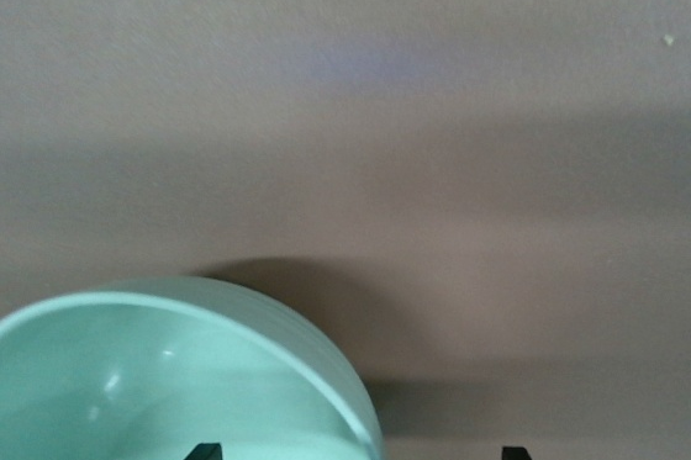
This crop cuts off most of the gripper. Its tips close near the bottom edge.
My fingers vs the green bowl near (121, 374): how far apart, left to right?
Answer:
0.093 m to the left
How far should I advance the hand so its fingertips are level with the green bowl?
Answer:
approximately 0.019 m
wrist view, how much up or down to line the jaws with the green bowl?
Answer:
0.023 m up
